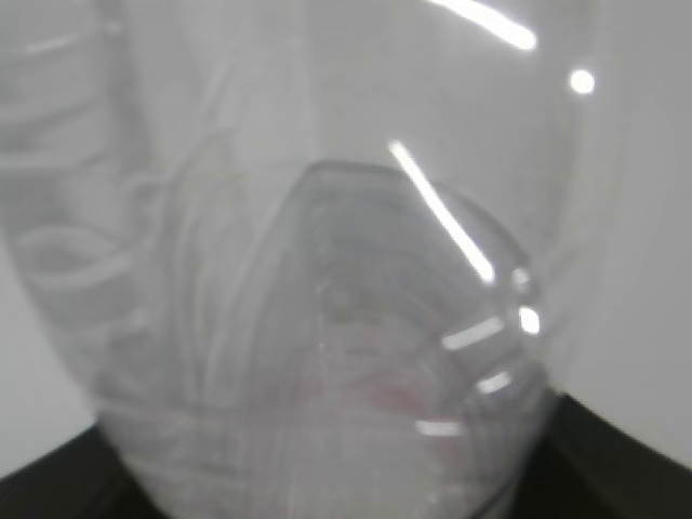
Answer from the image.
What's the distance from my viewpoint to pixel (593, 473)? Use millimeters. 67 mm
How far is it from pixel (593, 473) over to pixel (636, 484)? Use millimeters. 5 mm
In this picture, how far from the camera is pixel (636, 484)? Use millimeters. 64 mm
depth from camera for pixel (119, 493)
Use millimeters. 64 mm
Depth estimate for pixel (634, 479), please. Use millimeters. 65 mm
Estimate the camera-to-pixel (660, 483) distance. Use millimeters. 65 mm
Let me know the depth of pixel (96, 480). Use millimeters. 66 mm
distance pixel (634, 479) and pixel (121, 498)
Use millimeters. 62 mm
